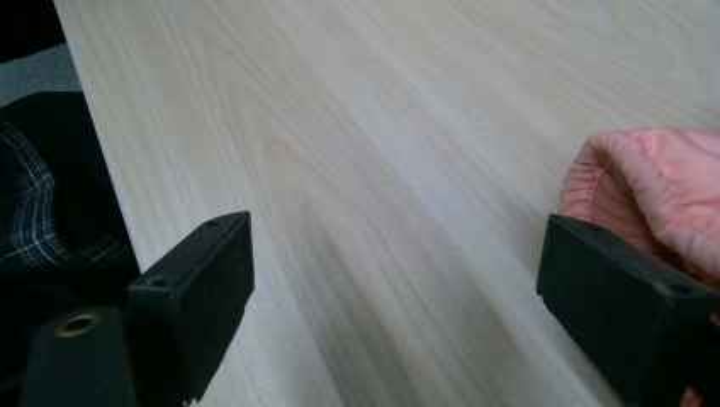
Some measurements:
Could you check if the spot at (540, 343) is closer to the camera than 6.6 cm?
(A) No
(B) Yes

A

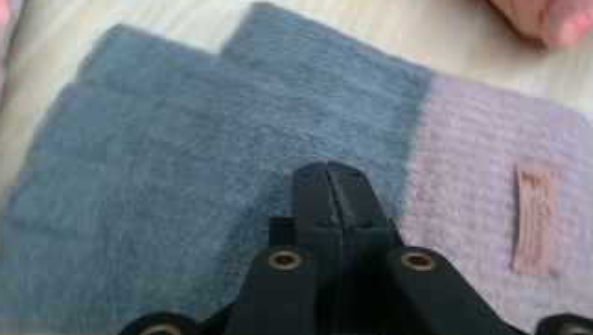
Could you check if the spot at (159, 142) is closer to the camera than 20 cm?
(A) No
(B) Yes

B

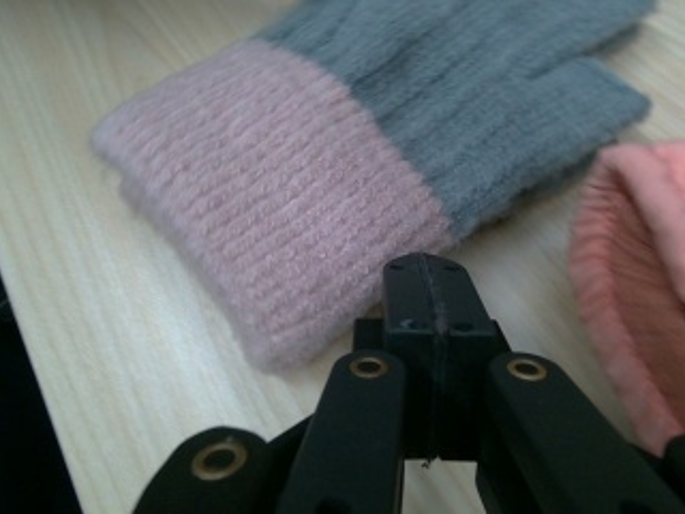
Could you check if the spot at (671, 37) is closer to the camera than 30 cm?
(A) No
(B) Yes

B

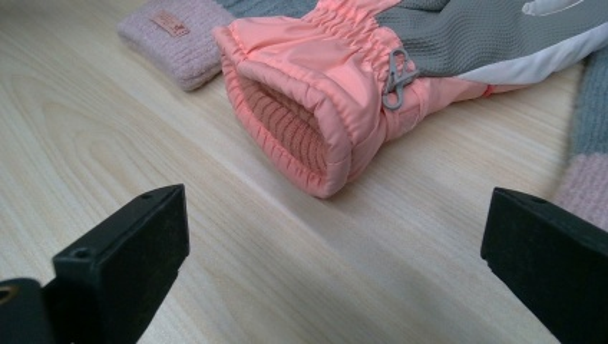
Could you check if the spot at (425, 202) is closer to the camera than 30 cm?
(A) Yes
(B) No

A

